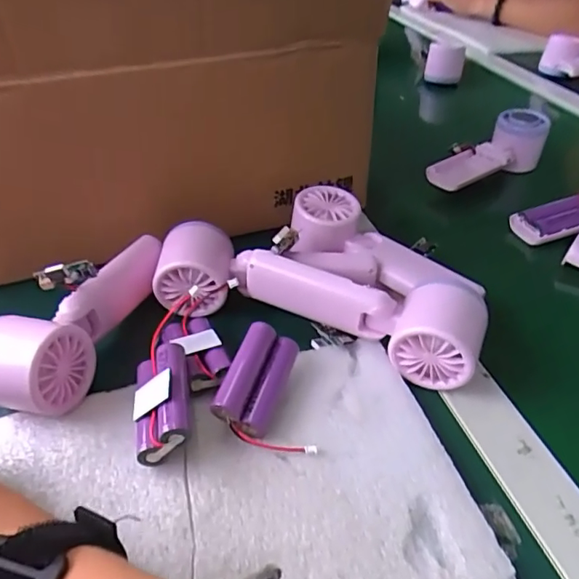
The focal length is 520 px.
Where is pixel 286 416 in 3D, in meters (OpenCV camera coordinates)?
(-0.002, 0.077, 0.316)

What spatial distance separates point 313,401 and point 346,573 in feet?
0.33

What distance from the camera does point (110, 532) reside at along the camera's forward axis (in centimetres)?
21.2

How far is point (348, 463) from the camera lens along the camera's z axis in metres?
0.30

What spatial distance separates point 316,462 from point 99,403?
0.467ft

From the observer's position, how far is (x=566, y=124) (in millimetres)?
826

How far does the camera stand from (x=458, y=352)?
320 mm

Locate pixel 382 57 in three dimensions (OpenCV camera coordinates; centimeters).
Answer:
(23.1, -57.2, 128.7)

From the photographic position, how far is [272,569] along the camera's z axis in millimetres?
254

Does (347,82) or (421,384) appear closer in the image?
(421,384)

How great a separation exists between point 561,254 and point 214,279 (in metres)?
0.31

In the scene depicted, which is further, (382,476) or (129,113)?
(129,113)

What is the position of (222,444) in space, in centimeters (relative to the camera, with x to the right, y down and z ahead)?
(-3.9, 9.0, 30.4)

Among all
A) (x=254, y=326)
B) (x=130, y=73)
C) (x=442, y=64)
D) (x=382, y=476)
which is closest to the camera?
(x=382, y=476)

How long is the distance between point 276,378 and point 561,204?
0.34 m

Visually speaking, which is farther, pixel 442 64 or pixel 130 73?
pixel 442 64

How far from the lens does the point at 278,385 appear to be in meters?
0.32

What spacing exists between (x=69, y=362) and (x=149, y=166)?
1.132ft

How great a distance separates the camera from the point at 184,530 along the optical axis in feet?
0.87

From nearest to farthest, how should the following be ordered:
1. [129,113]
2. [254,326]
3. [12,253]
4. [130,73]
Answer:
[254,326] < [130,73] < [12,253] < [129,113]

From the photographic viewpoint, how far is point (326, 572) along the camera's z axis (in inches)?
9.91

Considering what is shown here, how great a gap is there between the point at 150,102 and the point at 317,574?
38.1cm

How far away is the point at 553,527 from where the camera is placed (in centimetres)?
27.8
